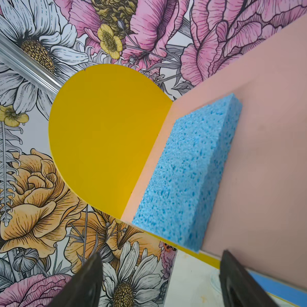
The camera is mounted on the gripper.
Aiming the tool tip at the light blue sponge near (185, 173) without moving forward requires 2 cm to the right and 2 cm up.
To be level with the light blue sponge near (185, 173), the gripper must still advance 6 cm.
